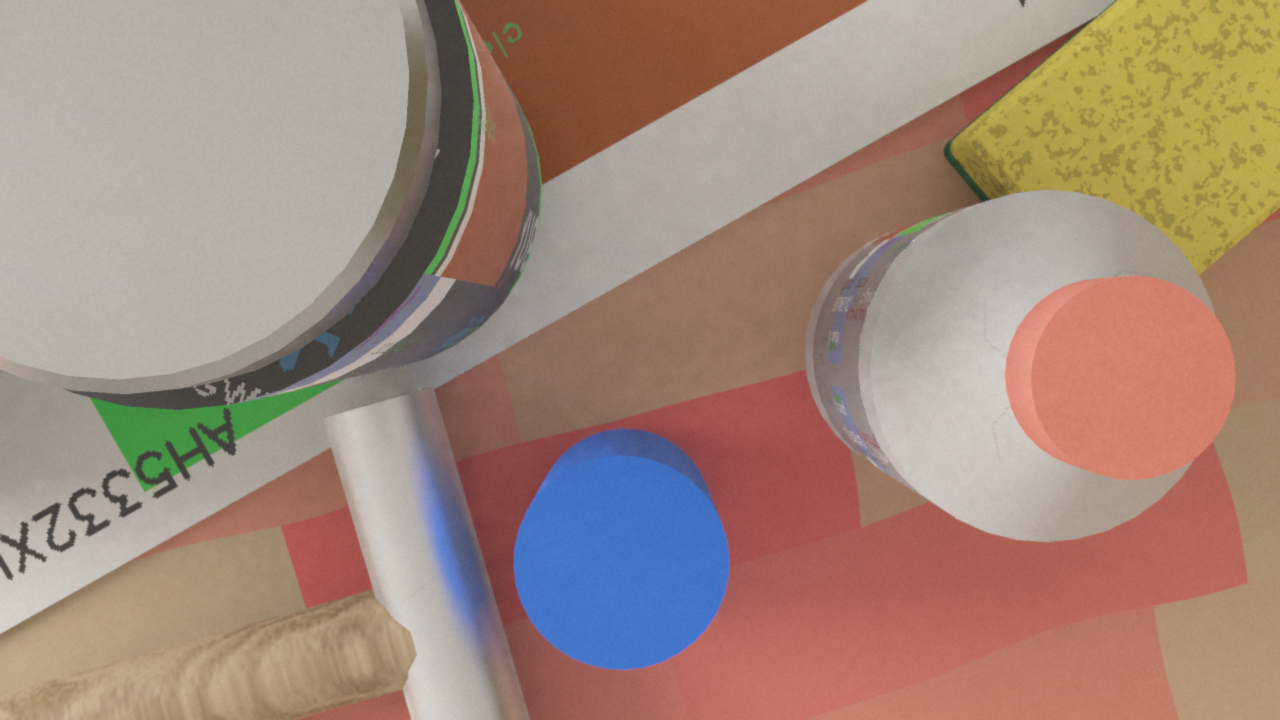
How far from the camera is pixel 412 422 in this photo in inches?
11.20

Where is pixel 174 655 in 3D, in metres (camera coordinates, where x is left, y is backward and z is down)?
(0.109, -0.291, 0.069)

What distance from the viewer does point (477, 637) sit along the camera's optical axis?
0.941 ft

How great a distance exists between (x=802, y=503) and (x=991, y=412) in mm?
114

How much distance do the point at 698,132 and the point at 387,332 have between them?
0.457 feet

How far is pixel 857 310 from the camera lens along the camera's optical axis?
24.4 cm

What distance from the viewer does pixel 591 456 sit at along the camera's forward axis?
259 mm

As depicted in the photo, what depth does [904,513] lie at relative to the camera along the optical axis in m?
0.311

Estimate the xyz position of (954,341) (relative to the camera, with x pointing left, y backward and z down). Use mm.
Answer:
(-52, -207, -3)

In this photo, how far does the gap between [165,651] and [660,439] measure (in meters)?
0.128

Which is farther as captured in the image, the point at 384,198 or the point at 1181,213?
the point at 1181,213

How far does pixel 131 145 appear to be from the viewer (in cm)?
15.7

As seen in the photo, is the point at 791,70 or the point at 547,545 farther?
the point at 791,70

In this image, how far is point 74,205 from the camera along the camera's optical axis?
157mm

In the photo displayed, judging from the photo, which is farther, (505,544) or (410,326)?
(505,544)

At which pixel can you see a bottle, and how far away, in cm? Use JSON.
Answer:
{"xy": [1024, 363], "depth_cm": 18.6}

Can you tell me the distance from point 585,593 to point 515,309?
8.3 centimetres

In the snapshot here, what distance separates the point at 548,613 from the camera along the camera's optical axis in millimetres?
253
